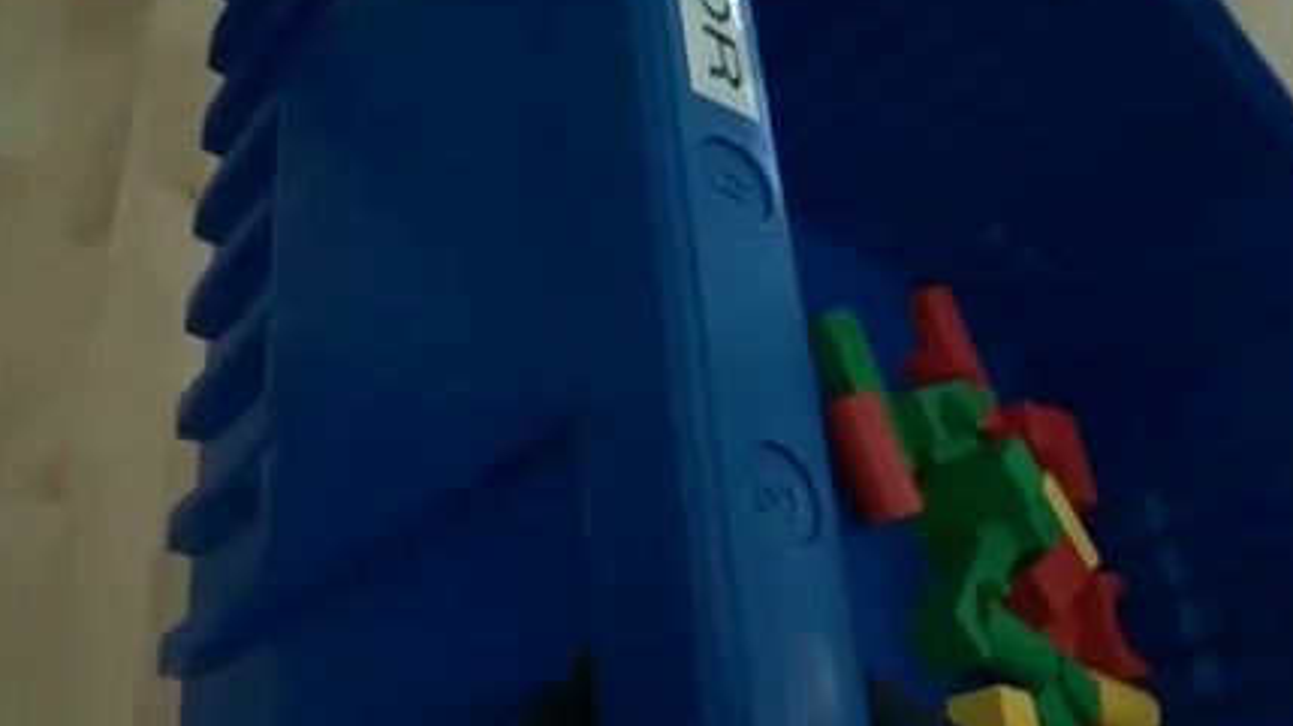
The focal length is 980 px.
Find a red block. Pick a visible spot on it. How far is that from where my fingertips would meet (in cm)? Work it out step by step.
Where the fingertips would meet: at (722, 669), depth ≈ 10.9 cm
Red block: at (872, 465), depth ≈ 27.3 cm
Ahead = object depth - fingertip depth = 27.3 - 10.9 = 16.4 cm
Right of the fingertips ≈ 5.8 cm
Down from the fingertips ≈ -2.9 cm
Total distance = √(ahead² + right² + down²) = √(16.4² + 5.8² + (-2.9)²) = 17.6 cm
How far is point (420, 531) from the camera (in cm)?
12.3
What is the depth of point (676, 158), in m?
0.100
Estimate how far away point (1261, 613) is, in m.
0.307
